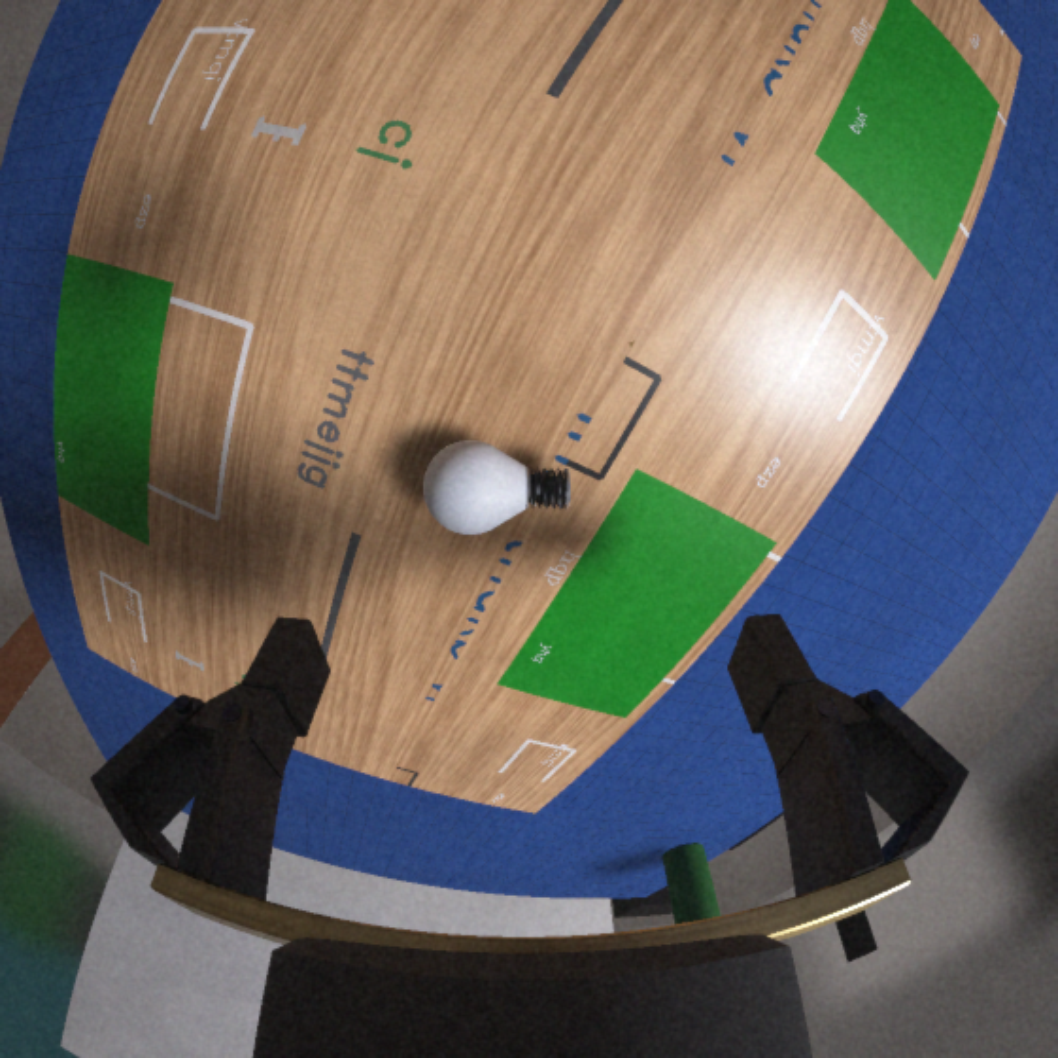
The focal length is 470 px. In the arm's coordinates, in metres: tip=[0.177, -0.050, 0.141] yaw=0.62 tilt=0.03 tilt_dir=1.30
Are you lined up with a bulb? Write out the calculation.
Bulb: at (486, 488)
Going straight down, the gripper lands at: (524, 547)
Error right in the image ≈ -0.009 m
Error up in the image ≈ 0.034 m
Image right, in the arm's axes = (cos(yaw), sin(yaw)) = (cos(0.62), sin(0.62)) = (0.814, 0.581)
Image up, in the arm's axes = (-sin(yaw), cos(yaw)) = (-0.581, 0.814)
Move = error right × image right + error up × image up = -0.009 × (0.814, 0.581) + 0.034 × (-0.581, 0.814) = (-0.027, 0.022) m
New position = tip + move = (0.177, -0.050) + (-0.027, 0.022) = (0.150, -0.028) m
Distance to move = √((-0.027)² + 0.022²) = 0.035 m
Lined up (within 0.02 m)? 0.035 ≥ 0.02, so no
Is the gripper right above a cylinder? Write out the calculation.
Cylinder: at (690, 883)
Going straight down, the gripper lands at: (524, 547)
Error right in the image ≈ 0.125 m
Error up in the image ≈ -0.292 m
Image right, in the arm's axes = (cos(yaw), sin(yaw)) = (cos(0.62), sin(0.62)) = (0.814, 0.581)
Image up, in the arm's axes = (-sin(yaw), cos(yaw)) = (-0.581, 0.814)
Move = error right × image right + error up × image up = 0.125 × (0.814, 0.581) + (-0.292) × (-0.581, 0.814) = (0.271, -0.165) m
New position = tip + move = (0.177, -0.050) + (0.271, -0.165) = (0.448, -0.215) m
Distance to move = √(0.271² + (-0.165)²) = 0.317 m
Lined up (within 0.02 m)? 0.317 ≥ 0.02, so no
